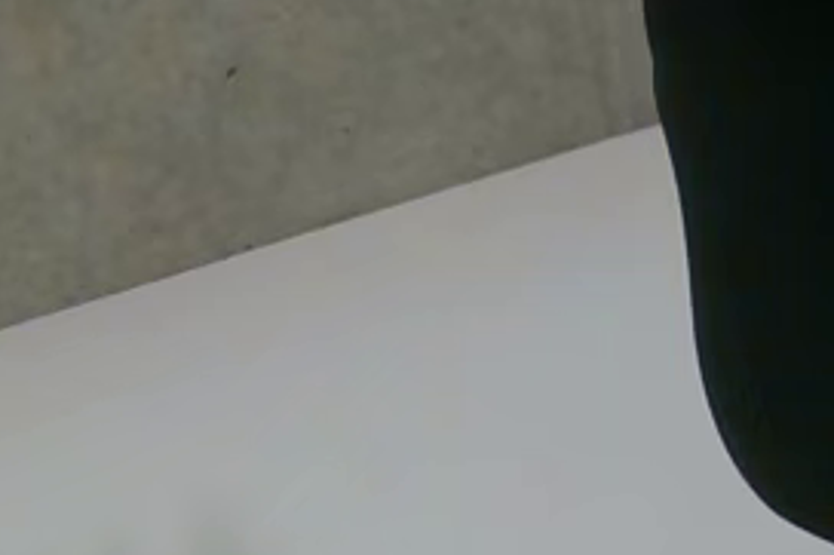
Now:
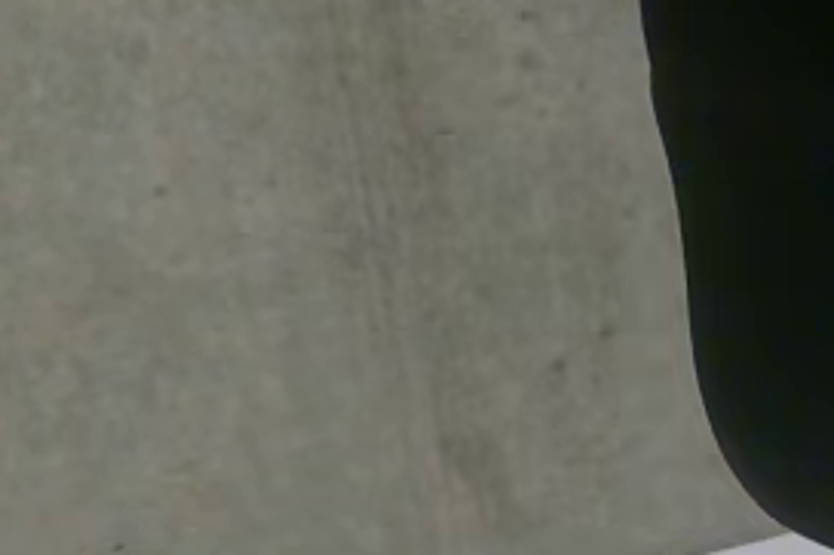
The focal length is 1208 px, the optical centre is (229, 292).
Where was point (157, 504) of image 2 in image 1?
[274, 16]
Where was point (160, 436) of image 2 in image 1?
out of view
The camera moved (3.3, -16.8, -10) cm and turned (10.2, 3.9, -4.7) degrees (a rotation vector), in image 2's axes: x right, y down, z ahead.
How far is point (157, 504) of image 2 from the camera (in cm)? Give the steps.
Match in image 1: (274, 16)
Lens distortion: small
With the camera's turn undone = (274, 16) rotated by (-10.2, -3.9, 4.7) degrees = (205, 237)
Disparity in y = 237 - 504 = -267 px
Pixels from centre = 237 - 292 = -55 px
Depth = (focal length * move down - pixels from centre * move ahead) / disparity = (1208 * (-16.8) - (-55) * (-10)) / (-267) = (-20294.4 - 550) / (-267) = -20844.4 / (-267) = 78.1 cm
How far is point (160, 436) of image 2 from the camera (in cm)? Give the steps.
Match in image 1: out of view, so can't triangulate
Depth by eye ≈ 76.9 cm
